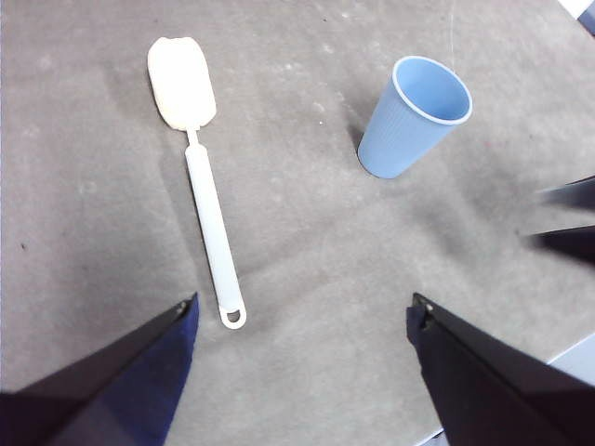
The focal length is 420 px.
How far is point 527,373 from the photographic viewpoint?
0.084 metres

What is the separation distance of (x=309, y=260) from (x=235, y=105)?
0.192m

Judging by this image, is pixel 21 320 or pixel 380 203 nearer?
pixel 21 320

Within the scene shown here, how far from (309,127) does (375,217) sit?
12.7 centimetres

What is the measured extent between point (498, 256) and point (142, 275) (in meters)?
0.358

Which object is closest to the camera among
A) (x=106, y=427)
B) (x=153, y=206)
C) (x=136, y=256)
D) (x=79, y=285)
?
(x=106, y=427)

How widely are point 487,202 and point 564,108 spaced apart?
0.290 m

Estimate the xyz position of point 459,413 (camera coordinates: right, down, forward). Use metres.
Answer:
(0.037, 0.045, 0.101)

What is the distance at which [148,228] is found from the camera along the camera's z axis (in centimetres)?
35.1

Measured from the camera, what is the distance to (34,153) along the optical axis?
1.162 feet

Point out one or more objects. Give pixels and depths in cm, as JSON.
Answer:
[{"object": "cup brush", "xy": [201, 166], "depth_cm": 37.0}]

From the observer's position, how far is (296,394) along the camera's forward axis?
0.320 m

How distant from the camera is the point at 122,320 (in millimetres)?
309

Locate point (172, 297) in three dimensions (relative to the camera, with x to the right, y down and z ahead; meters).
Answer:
(-0.102, 0.058, 0.328)

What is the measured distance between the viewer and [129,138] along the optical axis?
1.282 ft

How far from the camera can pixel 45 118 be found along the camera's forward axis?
0.374 meters

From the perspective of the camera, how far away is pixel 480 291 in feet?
1.392

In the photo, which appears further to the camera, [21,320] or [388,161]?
[388,161]
